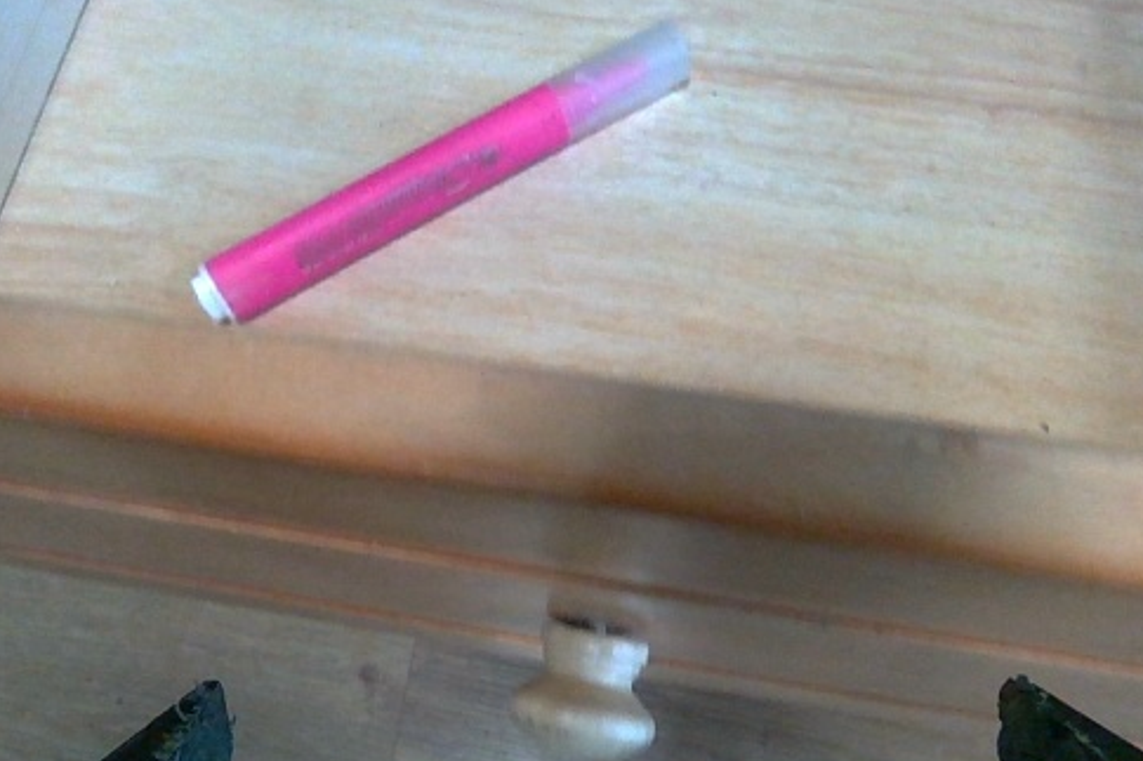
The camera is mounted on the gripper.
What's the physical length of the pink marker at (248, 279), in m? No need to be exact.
0.13 m
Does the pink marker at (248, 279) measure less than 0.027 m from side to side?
yes
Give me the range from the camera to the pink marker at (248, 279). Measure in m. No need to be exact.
0.21 m
